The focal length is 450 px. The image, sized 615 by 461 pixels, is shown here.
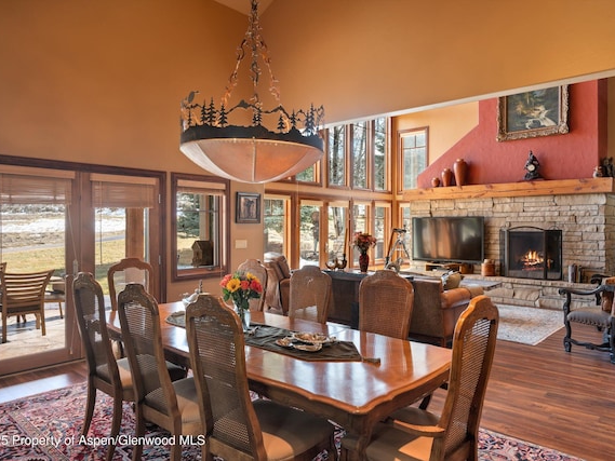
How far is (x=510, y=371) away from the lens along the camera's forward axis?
4.43 m

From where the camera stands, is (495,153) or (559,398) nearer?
(559,398)

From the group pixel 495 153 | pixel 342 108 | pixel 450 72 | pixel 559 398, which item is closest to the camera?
pixel 559 398

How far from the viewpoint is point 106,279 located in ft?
16.4

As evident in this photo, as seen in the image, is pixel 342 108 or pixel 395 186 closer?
pixel 342 108

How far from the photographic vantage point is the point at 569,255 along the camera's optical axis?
307 inches

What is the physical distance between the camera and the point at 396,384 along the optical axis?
203cm

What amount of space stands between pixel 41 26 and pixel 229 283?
349 centimetres

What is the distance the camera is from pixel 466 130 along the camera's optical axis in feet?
32.5

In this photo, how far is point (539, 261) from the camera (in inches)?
318

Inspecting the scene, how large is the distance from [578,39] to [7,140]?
5.15 meters

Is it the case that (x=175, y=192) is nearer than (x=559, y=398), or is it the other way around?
(x=559, y=398)

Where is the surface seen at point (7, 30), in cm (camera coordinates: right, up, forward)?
(-279, 186, 423)

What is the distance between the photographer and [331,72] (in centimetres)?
548

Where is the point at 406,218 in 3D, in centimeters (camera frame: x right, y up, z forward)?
(251, 30, 1135)

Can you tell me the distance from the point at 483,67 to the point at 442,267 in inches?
208

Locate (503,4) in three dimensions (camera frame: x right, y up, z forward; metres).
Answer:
(1.80, 2.08, 4.12)

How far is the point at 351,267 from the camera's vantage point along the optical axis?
33.4 ft

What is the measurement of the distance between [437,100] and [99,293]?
3.58 m

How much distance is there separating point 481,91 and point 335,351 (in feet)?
9.92

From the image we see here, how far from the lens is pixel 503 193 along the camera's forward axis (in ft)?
27.6

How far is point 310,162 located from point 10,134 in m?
3.02

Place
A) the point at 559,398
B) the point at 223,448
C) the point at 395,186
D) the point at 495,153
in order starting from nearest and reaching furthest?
the point at 223,448
the point at 559,398
the point at 495,153
the point at 395,186
